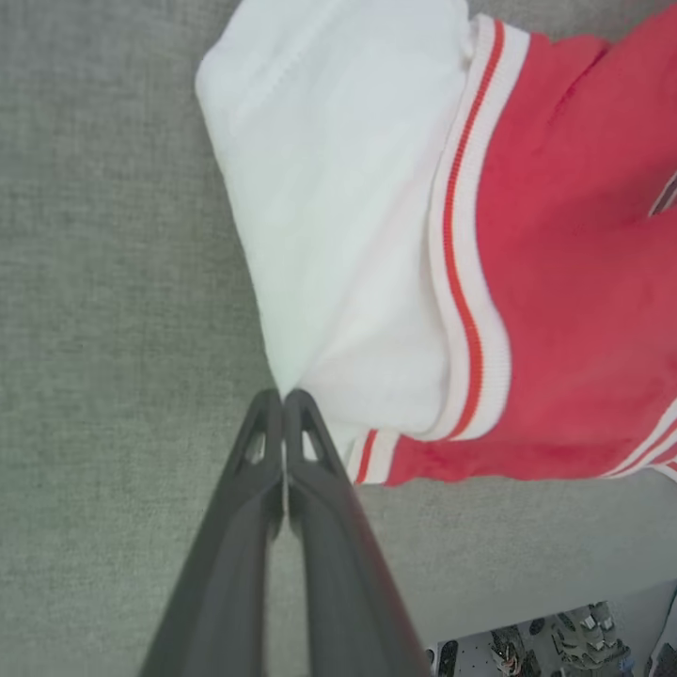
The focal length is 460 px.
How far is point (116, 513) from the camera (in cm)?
13.1
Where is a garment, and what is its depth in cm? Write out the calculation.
Pixel: (584, 310)
Endpoints: (544, 36), (544, 479)
Span in the image = 479 − 36 = 443 px
Physical span ≈ 14.0 cm
Depth = focal length × physical span ÷ span in the image = 460 × 14.0 ÷ 443 = 14.5 cm
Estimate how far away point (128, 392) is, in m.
0.123
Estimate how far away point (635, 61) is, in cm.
13.6
